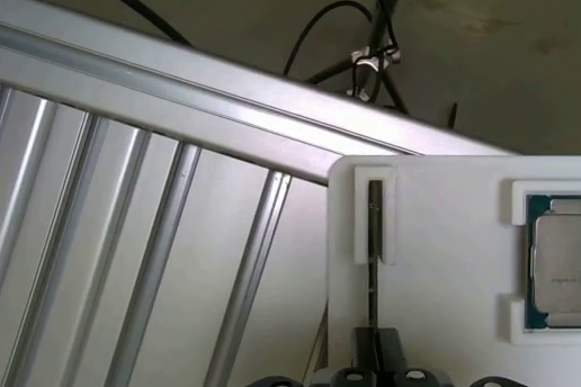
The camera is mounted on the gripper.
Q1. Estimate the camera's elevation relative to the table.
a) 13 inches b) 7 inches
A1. b

